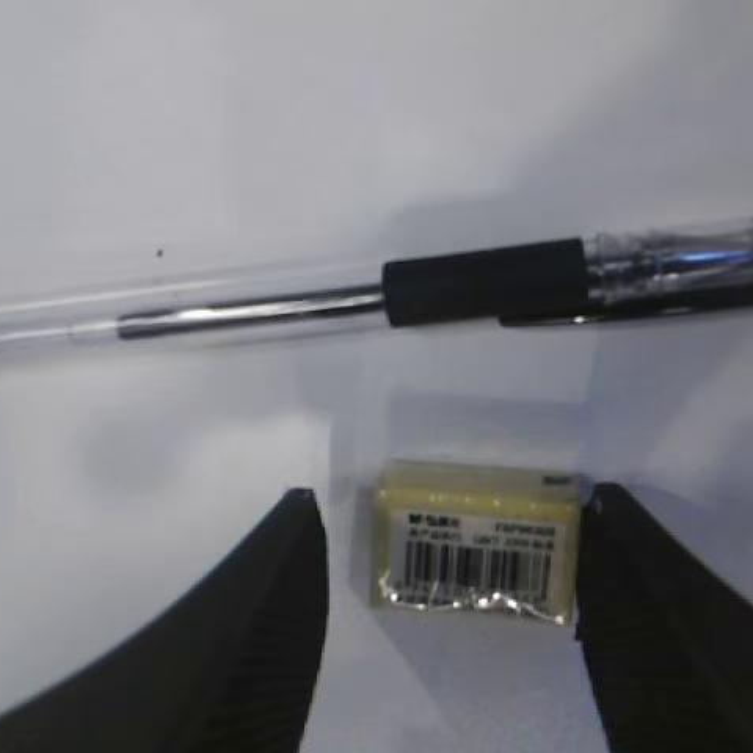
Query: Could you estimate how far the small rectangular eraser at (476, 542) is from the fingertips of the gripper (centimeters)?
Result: I estimate 0.7 centimeters.
